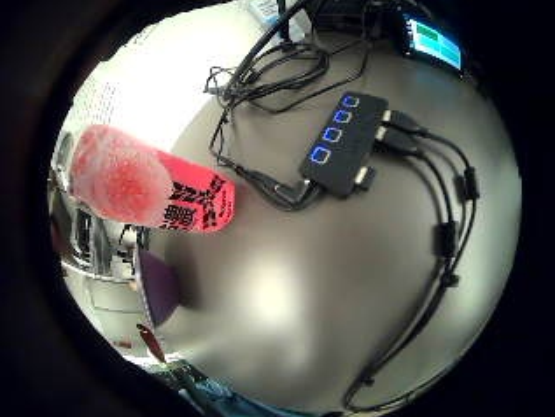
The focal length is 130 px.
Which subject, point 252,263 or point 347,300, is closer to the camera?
point 347,300

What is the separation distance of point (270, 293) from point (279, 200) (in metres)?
0.082

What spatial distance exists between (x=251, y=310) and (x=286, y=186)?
12.6cm

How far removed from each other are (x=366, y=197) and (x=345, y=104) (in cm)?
7.5

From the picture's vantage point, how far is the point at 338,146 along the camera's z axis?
0.256 feet

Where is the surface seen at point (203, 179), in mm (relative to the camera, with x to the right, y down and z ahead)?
(-64, -24, 104)

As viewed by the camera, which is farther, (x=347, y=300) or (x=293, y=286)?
(x=293, y=286)

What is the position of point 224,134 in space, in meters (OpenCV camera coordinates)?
(-0.083, -0.115, 0.179)

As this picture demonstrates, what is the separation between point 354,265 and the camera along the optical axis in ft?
0.257

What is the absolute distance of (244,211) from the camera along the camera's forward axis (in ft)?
0.438

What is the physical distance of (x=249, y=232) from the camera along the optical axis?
126 mm

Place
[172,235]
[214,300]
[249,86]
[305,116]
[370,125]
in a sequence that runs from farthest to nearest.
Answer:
[172,235]
[249,86]
[214,300]
[305,116]
[370,125]

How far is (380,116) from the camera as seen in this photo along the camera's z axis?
0.062 meters

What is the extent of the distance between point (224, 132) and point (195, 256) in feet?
0.642

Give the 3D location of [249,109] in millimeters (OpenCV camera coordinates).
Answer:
(-42, -145, 161)

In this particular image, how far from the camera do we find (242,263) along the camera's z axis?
0.125m

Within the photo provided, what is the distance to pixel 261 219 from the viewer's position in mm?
121

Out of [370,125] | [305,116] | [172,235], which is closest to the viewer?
[370,125]

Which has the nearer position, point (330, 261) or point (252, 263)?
point (330, 261)

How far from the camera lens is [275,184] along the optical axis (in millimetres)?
102

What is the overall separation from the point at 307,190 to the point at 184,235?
0.701 ft

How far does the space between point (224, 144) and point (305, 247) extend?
6.92 inches

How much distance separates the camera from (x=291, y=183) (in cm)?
11.0
